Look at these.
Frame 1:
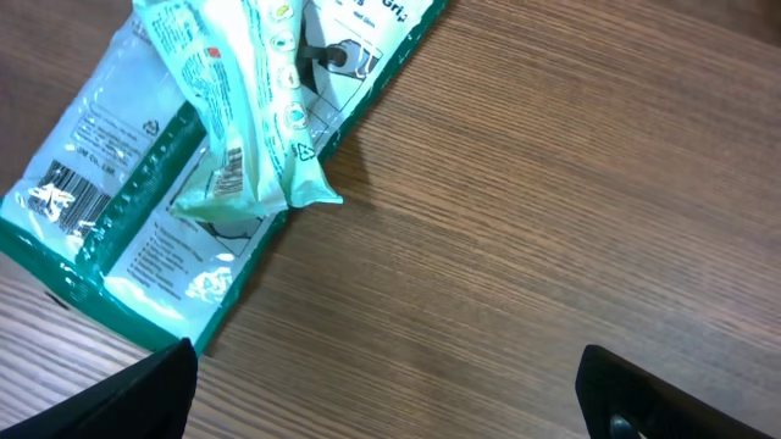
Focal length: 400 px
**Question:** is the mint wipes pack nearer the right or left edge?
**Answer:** left

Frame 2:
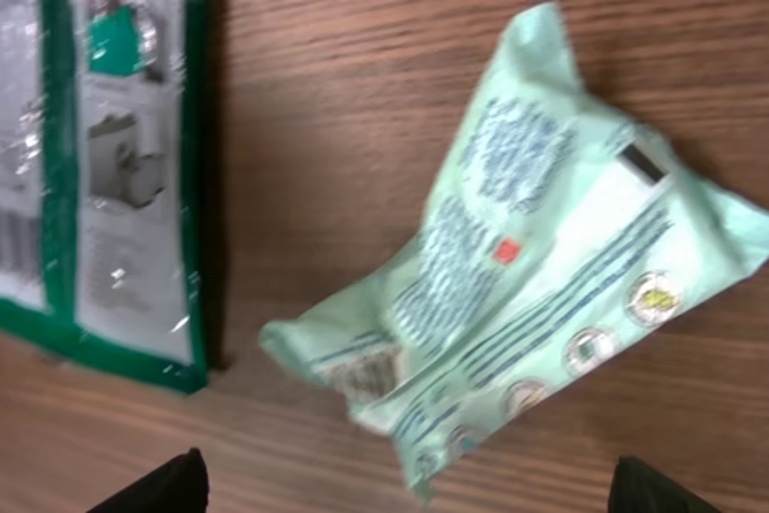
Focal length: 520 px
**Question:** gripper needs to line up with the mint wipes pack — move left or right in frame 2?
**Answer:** left

